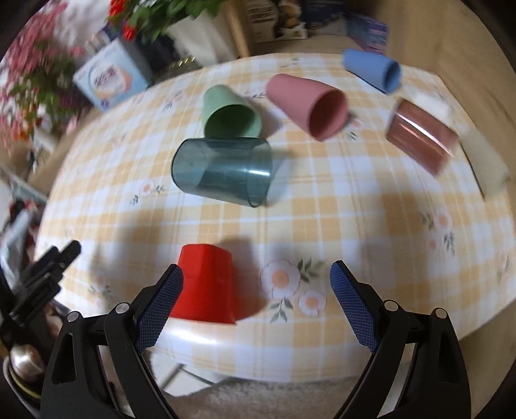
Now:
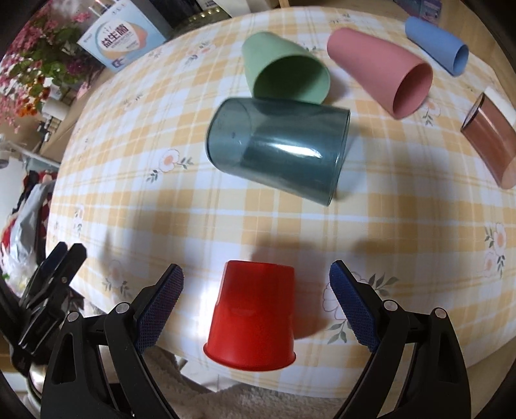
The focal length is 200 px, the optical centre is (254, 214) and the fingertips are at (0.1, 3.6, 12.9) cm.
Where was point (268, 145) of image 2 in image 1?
[216, 171]
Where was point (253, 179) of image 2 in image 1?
[206, 196]
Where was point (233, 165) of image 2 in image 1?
[192, 187]
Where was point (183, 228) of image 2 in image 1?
[155, 238]
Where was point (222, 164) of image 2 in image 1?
[184, 187]
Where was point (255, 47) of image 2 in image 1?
[209, 98]
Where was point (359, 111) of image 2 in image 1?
[288, 139]
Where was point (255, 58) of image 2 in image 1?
[207, 107]
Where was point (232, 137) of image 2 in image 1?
[190, 167]
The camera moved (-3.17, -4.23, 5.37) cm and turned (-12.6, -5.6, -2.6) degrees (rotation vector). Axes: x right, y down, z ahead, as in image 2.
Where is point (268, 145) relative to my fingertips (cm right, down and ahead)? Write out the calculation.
Same point in image 1: (216, 171)
Lens distortion: too large to triangulate
Estimated depth ≈ 11.3 cm
Right of the camera ≈ 0.8 cm
Down from the camera ≈ -4.1 cm
From the fingertips = (right, down, depth) - fingertips = (0.8, -4.1, 11.3) - (0.1, 3.6, 12.9) = (0.7, -7.7, -1.6) cm
Between the fingers? no
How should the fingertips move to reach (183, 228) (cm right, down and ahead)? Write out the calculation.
Same point in image 1: (155, 238)
Lens distortion: small
Without the rotation = (155, 238) rotated by (12.6, 5.6, 2.6) degrees = (178, 190)
Parallax in y = 190 - 228 = -38 px
Pixels from centre = 190 - 214 = -24 px
Depth = (focal length * move down - pixels from centre * move ahead) / parallax = (200 * (-4.23) - (-24) * 5.37) / (-38) = (-846 - (-128.88)) / (-38) = -717.12 / (-38) = 18.9 cm
Right of the camera ≈ -7.1 cm
Down from the camera ≈ 1.4 cm
From the fingertips = (right, down, depth) - fingertips = (-7.1, 1.4, 18.9) - (0.1, 3.6, 12.9) = (-7.2, -2.2, 6.0) cm
Between the fingers? no
